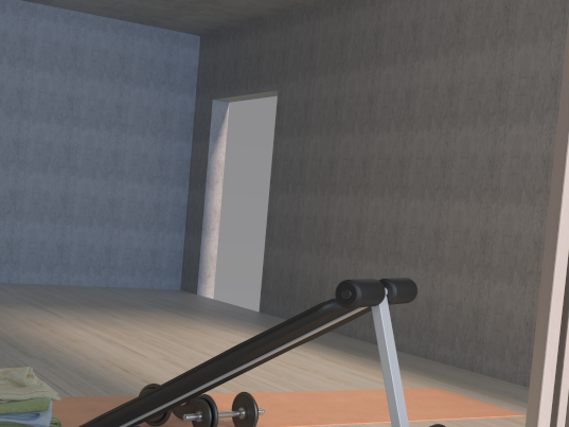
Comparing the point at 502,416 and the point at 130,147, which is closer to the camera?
the point at 502,416

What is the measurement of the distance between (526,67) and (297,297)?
3140 millimetres

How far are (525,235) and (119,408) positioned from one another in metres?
3.41

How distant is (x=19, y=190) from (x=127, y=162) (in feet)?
3.78

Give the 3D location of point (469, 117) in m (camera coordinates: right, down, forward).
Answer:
(1.25, -0.65, 6.34)

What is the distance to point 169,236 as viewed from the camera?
10.3 metres

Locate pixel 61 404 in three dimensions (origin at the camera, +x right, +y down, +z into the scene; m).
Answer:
(-0.98, 0.84, 4.14)

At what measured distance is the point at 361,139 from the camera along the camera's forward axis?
7.48 m

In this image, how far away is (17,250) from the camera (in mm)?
9576

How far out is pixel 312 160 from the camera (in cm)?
814

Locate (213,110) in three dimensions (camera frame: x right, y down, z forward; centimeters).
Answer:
(-74, -107, 1005)

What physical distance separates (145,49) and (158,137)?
92cm

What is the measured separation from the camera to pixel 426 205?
6.68 metres

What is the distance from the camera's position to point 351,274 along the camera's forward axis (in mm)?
7457

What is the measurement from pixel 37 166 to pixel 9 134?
413 mm

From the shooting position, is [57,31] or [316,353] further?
[57,31]

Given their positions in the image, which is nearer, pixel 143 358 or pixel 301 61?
pixel 143 358

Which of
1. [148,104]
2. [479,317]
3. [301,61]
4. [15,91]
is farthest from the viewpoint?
[148,104]

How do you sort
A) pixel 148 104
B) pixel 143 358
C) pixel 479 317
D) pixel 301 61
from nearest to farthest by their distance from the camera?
pixel 143 358 → pixel 479 317 → pixel 301 61 → pixel 148 104

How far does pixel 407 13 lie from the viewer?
708cm

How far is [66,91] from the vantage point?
976cm

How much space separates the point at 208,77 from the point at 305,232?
277cm

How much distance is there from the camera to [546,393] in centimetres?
117
